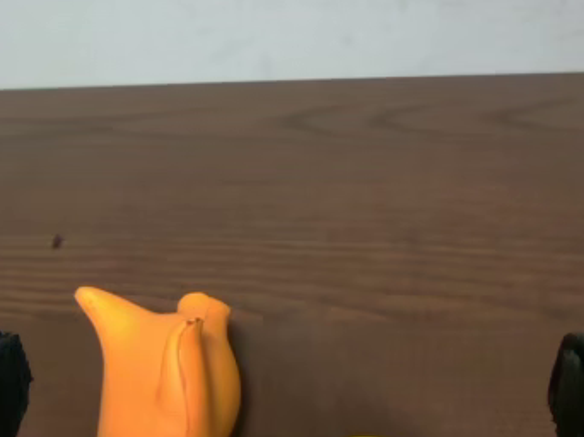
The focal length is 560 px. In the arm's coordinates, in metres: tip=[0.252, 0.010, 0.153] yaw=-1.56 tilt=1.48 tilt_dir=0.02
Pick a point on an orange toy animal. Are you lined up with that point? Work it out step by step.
Orange toy animal: at (168, 412)
Going straight down, the gripper lands: below the picture
Offset right in the picture ~ -0.045 m
Offset up in the picture ~ 0.062 m
Picture right, in the arm's axes = (cos(yaw), sin(yaw)) = (cos(-1.56), sin(-1.56)) = (0.011, -1.000)
Picture up, in the arm's axes = (-sin(yaw), cos(yaw)) = (1.000, 0.011)
Move = offset right * picture right + offset up * picture up = -0.045 * (0.011, -1.000) + 0.062 * (1.000, 0.011) = (0.062, 0.046) m
Target = tip + move = (0.252, 0.010) + (0.062, 0.046) = (0.314, 0.056) m
Distance to move = sqrt(0.062**2 + 0.046**2) = 0.077 m
Lined up (within 0.02 m)? 0.077 >= 0.02, so no
